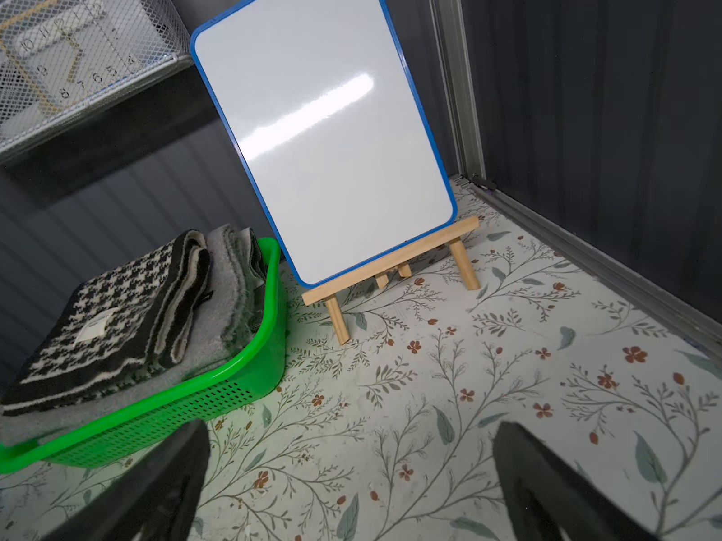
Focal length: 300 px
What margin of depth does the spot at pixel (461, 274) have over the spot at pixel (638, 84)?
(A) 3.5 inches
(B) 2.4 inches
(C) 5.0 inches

(C) 5.0 inches

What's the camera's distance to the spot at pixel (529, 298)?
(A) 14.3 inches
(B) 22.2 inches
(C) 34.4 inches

(A) 14.3 inches

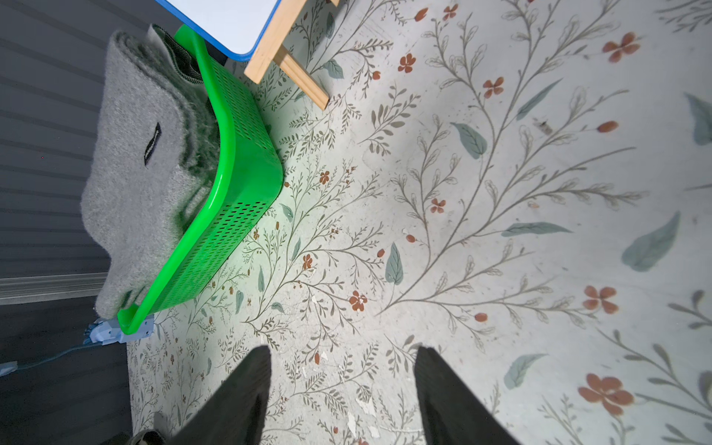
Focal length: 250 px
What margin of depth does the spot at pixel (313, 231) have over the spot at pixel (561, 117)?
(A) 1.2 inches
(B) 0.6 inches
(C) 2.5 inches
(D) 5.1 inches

(D) 5.1 inches

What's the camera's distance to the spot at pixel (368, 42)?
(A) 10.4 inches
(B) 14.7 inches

(A) 10.4 inches

